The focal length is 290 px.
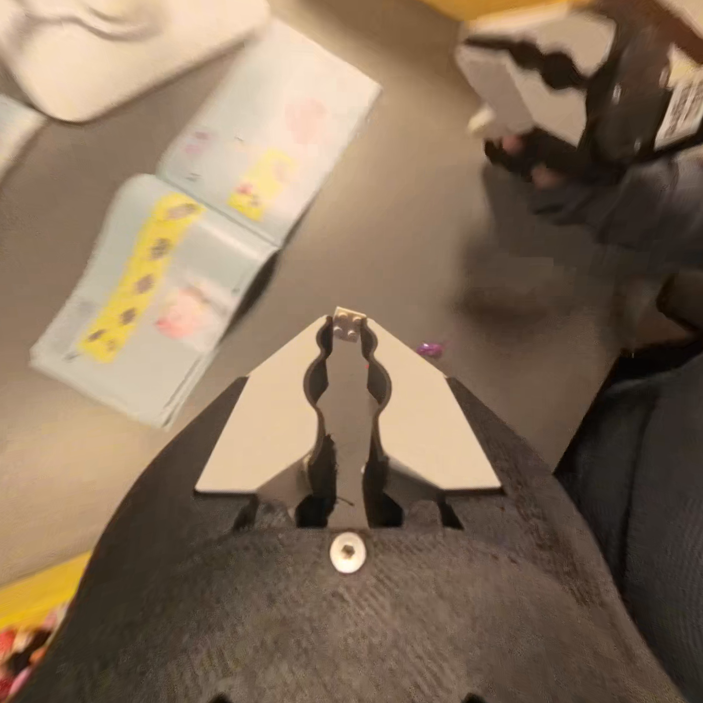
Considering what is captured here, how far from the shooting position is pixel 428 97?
30.1cm

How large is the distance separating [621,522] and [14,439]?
55.1 centimetres

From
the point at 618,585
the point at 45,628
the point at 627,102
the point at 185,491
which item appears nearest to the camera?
the point at 185,491

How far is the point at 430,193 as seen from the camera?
11.69 inches

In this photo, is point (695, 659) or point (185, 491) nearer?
point (185, 491)

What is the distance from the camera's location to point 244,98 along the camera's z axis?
0.28 meters

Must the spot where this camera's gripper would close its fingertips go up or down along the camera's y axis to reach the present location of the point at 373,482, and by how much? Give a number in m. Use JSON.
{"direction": "down", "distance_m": 0.138}

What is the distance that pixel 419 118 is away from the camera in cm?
29.9

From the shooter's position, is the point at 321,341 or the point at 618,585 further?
the point at 618,585

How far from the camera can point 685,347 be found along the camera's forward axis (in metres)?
0.46

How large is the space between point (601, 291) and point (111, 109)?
20.02 inches

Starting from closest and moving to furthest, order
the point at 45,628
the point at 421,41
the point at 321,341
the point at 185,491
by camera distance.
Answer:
1. the point at 185,491
2. the point at 321,341
3. the point at 45,628
4. the point at 421,41

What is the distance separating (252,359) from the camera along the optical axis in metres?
0.27

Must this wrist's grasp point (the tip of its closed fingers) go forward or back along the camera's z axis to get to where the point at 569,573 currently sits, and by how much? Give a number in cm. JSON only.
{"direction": "back", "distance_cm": 10.1}

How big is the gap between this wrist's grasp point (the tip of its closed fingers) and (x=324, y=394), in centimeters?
13.8

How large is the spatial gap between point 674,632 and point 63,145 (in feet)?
2.07

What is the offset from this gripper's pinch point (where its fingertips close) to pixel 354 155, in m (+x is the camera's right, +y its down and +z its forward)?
(0.003, -0.178, 0.138)

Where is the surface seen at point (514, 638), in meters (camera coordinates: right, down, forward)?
(0.023, 0.040, 0.041)

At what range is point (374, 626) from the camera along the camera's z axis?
42mm

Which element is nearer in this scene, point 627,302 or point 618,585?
point 618,585

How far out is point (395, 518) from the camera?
277 millimetres

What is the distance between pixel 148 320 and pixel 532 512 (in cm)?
30.2

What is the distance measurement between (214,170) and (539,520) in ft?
1.10

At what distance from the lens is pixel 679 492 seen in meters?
0.24

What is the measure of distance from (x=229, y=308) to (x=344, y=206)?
147 mm

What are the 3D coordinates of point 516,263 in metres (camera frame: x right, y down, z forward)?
(0.169, -0.090, 0.303)

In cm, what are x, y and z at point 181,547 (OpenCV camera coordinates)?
(-3.1, 3.6, 5.4)
